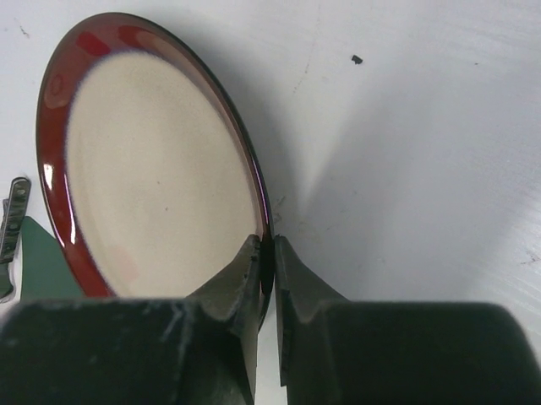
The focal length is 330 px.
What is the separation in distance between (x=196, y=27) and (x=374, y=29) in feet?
0.295

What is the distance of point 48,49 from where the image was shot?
23.0 cm

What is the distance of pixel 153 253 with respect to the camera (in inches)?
8.32

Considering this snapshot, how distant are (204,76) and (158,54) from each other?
1.56 inches

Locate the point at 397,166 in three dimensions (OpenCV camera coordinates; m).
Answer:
(0.051, -0.016, 0.134)

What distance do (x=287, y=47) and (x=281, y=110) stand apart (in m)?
0.027

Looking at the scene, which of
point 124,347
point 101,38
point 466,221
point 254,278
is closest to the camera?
point 124,347

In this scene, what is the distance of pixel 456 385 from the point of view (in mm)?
29

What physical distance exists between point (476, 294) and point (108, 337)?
141mm

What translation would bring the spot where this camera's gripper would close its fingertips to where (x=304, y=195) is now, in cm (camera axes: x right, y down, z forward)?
(1.7, -2.2, 0.9)

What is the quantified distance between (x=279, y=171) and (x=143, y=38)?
0.313 ft

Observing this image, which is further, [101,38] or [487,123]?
[101,38]

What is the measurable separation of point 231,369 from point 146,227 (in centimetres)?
17.1

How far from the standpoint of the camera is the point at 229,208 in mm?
169

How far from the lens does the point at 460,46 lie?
0.372ft

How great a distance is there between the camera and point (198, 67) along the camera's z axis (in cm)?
14.5

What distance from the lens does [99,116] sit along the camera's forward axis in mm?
204

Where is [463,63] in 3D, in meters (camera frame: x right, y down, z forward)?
(0.067, -0.050, 0.114)

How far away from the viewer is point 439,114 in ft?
0.399

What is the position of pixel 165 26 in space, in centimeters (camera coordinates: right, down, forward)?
(-5.7, -9.6, 17.5)

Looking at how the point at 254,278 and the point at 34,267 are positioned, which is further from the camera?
the point at 34,267

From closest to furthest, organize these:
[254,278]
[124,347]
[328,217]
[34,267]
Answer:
[124,347] → [254,278] → [328,217] → [34,267]

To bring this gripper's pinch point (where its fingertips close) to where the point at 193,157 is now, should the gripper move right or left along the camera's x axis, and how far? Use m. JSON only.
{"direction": "left", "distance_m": 0.040}

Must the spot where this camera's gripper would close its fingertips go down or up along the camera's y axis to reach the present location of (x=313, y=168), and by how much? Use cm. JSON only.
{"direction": "up", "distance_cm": 3.5}

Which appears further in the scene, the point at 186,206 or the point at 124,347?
the point at 186,206

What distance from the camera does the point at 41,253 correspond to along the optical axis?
31.2cm

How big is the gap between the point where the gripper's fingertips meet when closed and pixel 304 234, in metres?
0.023
